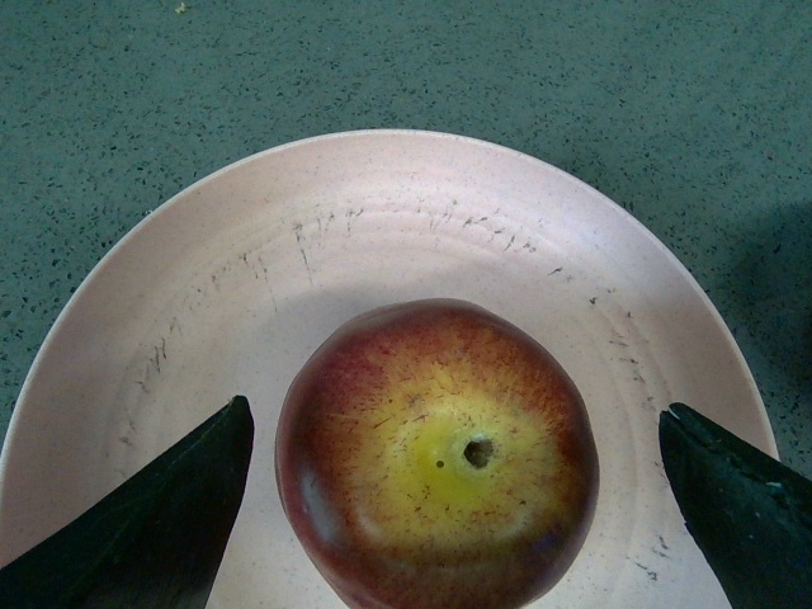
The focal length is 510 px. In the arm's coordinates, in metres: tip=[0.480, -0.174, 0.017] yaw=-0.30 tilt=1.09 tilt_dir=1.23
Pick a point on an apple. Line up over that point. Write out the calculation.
Apple: pixel (438, 456)
Spot straight below the gripper: (449, 418)
Offset right in the image ~ -0.003 m
Offset up in the image ~ -0.008 m
Image right, in the arm's axes = (cos(yaw), sin(yaw)) = (cos(-0.30), sin(-0.30)) = (0.955, -0.296)
Image up, in the arm's axes = (-sin(yaw), cos(yaw)) = (0.296, 0.955)
Move = offset right * image right + offset up * image up = -0.003 * (0.955, -0.296) + (-0.008) * (0.296, 0.955) = (-0.005, -0.007) m
Target = tip + move = (0.480, -0.174) + (-0.005, -0.007) = (0.475, -0.181) m
Distance to move = sqrt((-0.005)**2 + (-0.007)**2) = 0.009 m
Already lined up (within 0.02 m)? 0.009 < 0.02, so yes
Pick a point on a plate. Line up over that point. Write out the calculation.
Plate: pixel (317, 231)
Spot straight below the gripper: (449, 418)
Offset right in the image ~ -0.038 m
Offset up in the image ~ 0.095 m
Image right, in the arm's axes = (cos(yaw), sin(yaw)) = (cos(-0.30), sin(-0.30)) = (0.955, -0.296)
Image up, in the arm's axes = (-sin(yaw), cos(yaw)) = (0.296, 0.955)
Move = offset right * image right + offset up * image up = -0.038 * (0.955, -0.296) + 0.095 * (0.296, 0.955) = (-0.008, 0.102) m
Target = tip + move = (0.480, -0.174) + (-0.008, 0.102) = (0.472, -0.072) m
Distance to move = sqrt((-0.008)**2 + 0.102**2) = 0.102 m
Already lined up (within 0.02 m)? 0.102 >= 0.02, so no
